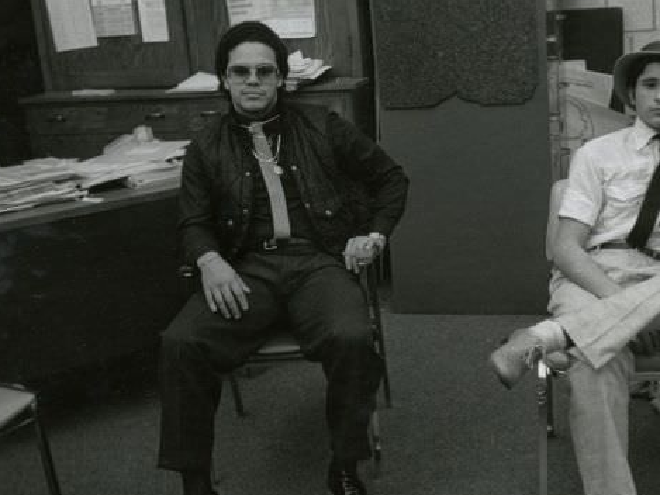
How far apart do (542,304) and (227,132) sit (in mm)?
1624

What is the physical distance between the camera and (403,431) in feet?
9.98

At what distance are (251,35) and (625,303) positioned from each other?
46.3 inches

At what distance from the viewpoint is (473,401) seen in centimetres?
320

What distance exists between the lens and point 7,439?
302cm

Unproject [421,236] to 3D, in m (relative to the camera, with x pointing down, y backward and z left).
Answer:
(-0.04, -3.99, -0.35)

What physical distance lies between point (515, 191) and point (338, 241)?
4.01ft

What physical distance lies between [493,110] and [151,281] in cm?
141

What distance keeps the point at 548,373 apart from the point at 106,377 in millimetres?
1740

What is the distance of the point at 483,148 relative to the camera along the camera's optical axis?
12.5 ft

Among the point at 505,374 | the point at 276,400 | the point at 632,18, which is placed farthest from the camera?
the point at 632,18

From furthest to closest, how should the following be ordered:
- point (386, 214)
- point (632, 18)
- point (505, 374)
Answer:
point (632, 18)
point (386, 214)
point (505, 374)

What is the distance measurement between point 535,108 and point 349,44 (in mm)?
802

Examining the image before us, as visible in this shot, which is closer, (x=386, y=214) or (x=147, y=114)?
(x=386, y=214)

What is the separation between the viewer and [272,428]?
3136 millimetres

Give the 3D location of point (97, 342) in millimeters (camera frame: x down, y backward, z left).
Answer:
(271, -3070, 661)

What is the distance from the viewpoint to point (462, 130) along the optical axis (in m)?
3.83

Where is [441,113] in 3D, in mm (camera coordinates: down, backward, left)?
(-496, -3839, -410)

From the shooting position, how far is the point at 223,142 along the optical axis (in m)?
2.79

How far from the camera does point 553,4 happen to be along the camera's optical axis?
3811 millimetres

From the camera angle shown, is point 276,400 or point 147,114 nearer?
point 276,400

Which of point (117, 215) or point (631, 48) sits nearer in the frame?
point (117, 215)

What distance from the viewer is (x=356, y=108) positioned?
403cm
